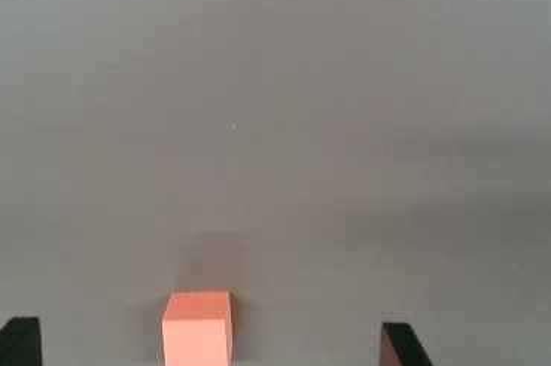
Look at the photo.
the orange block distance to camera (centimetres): 55.0
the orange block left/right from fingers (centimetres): left: 4.1
